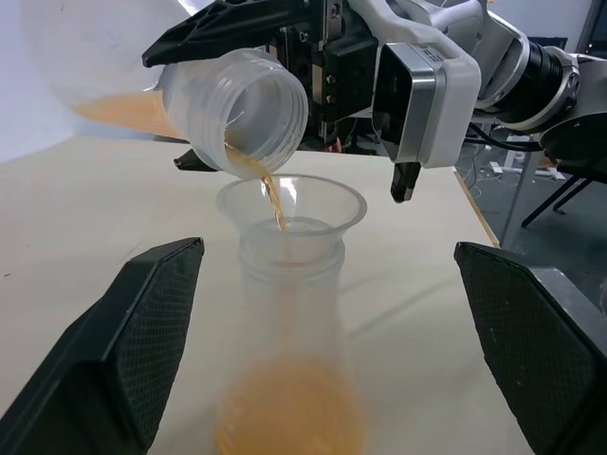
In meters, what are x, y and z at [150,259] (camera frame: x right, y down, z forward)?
(-0.031, 0.006, 0.077)

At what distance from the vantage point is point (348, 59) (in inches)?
5.72

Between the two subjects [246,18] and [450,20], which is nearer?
[246,18]

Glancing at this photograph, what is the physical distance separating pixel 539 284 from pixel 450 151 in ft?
0.278

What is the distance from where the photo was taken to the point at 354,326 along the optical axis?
11.75 inches

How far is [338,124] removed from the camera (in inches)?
6.59

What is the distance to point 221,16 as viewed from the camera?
13.2 centimetres

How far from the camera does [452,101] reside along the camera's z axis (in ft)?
0.418

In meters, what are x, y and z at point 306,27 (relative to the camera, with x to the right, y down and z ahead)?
(0.002, -0.081, 0.147)

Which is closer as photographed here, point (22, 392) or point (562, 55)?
point (22, 392)

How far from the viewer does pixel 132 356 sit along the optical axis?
6.1 centimetres

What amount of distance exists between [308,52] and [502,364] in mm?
131

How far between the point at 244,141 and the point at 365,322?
0.645ft

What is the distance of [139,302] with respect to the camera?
64 millimetres

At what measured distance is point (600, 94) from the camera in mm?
253

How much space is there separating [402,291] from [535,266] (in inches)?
10.86

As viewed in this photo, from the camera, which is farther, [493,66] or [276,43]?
[493,66]

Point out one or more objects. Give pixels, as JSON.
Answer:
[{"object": "unsteadied bottle", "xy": [289, 351]}, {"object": "funnel", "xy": [291, 202]}]
